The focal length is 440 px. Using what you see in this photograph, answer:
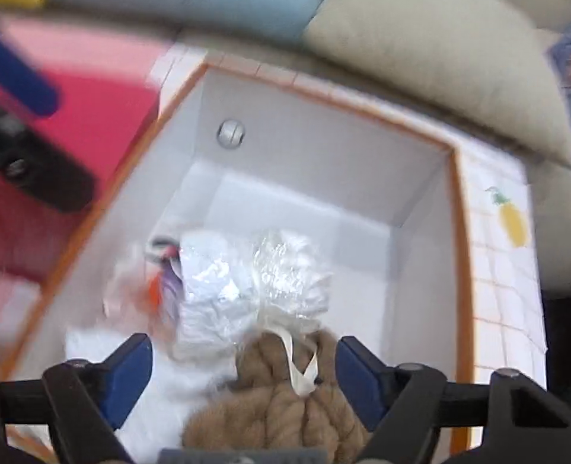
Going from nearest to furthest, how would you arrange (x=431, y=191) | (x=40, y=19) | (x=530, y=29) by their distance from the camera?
(x=431, y=191)
(x=40, y=19)
(x=530, y=29)

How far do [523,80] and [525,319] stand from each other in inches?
14.25

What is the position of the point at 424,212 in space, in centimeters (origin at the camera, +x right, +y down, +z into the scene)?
(11.9, -1.7, 36.6)

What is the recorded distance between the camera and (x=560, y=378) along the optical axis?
0.696 m

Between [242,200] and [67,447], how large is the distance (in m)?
0.354

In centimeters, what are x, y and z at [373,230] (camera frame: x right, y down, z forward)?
(8.4, -0.2, 42.2)

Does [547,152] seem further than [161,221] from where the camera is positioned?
Yes

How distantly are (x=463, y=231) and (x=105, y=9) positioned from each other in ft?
1.926

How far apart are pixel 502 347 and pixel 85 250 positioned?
0.362 metres

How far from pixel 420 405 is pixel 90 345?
0.186 metres

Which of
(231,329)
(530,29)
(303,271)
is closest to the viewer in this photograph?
(231,329)

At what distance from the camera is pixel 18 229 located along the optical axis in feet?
0.850

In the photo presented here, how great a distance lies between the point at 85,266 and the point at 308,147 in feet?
0.732

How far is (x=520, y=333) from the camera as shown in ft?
1.288

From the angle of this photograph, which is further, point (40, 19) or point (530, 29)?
point (530, 29)

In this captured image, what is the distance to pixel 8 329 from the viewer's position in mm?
275

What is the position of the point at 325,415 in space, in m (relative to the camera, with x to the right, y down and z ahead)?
(0.024, 0.105, 0.239)

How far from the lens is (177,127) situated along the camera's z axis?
31.8 cm

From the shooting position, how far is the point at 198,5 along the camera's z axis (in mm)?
561

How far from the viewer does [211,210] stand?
39.0cm

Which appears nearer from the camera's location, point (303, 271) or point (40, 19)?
point (303, 271)

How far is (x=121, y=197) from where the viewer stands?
0.244m

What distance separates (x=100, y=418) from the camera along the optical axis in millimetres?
68
